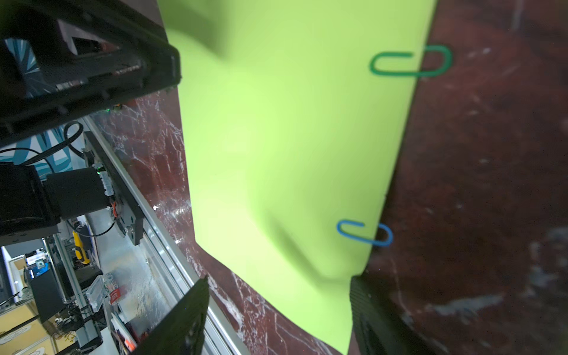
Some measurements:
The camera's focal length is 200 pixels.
Question: As the wrist camera sees it, which direction, right or left, takes the gripper away from contact with the blue clip seen at (377, 243)?
A. left
B. right
Answer: A.

Question: Nudging the green paperclip seen at (430, 48) sideways with fingers on its left side in the camera's view: away from the gripper or toward the gripper?
A. away from the gripper
B. toward the gripper
Answer: A.

Question: If the gripper slid straight sideways into the green paperclip seen at (430, 48), which side of the green paperclip seen at (430, 48), as the camera sees it, would take the hit, right or left?
A. right
B. left
Answer: B.

